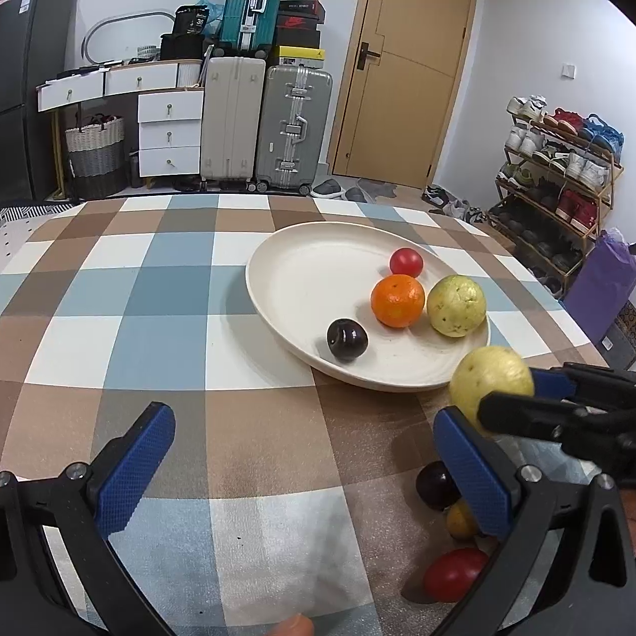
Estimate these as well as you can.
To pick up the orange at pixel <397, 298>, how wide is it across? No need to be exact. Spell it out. Four centimetres.
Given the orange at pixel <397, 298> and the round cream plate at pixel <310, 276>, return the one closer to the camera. The orange.
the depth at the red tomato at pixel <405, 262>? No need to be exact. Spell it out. Twenty-seven centimetres.
